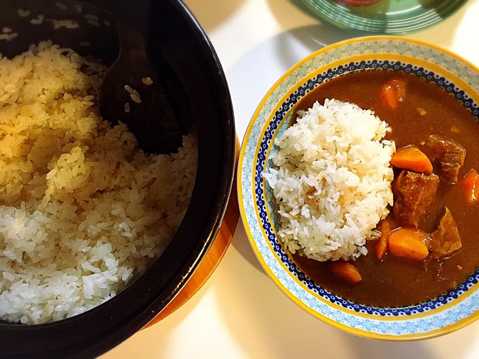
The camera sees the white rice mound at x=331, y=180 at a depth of forty-two centimetres.
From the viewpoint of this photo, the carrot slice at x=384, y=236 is forty-three centimetres away.
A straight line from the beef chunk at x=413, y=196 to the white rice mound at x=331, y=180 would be six centimetres long.
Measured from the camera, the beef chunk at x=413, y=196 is forty-two centimetres away.
